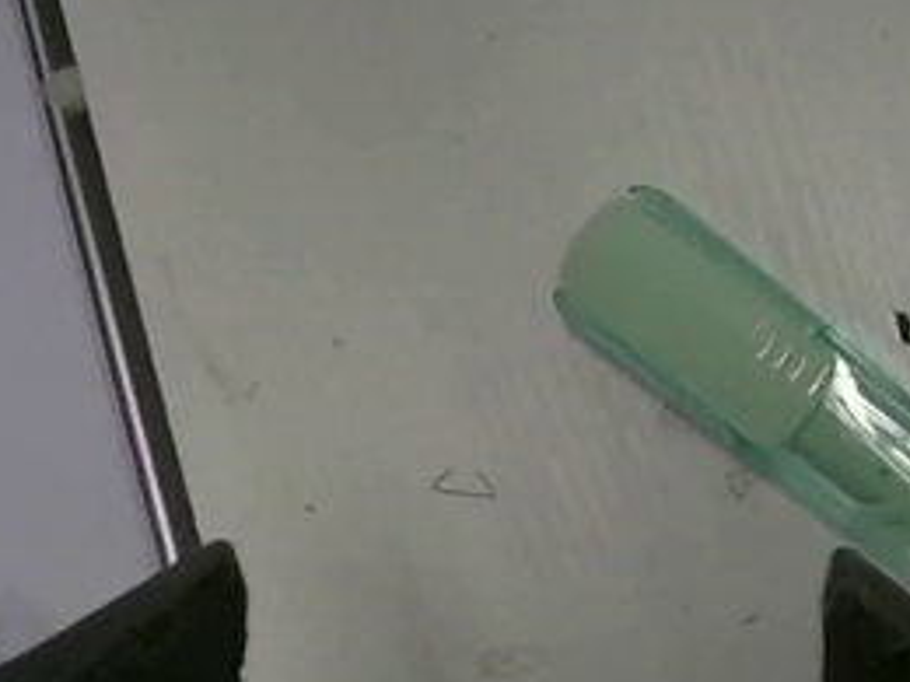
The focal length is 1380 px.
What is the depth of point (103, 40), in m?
0.28
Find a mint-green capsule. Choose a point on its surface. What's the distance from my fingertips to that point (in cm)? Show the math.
Where the fingertips would meet: pixel (527, 582), depth ≈ 14.9 cm
Mint-green capsule: pixel (659, 288), depth ≈ 22.4 cm
Ahead = object depth − fingertip depth = 22.4 − 14.9 = 7.5 cm
Right of the fingertips ≈ 1.8 cm
Down from the fingertips ≈ -4.0 cm
Total distance = √(ahead² + right² + down²) = √(7.5² + 1.8² + (-4.0)²) = 8.7 cm
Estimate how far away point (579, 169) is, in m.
0.24
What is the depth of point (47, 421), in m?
0.28
